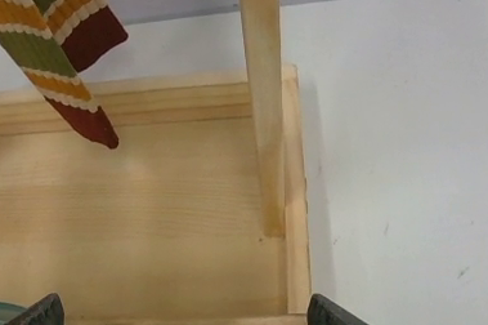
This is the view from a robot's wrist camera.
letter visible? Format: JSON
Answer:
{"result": false}
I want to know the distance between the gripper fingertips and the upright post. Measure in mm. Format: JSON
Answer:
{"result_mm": 145}
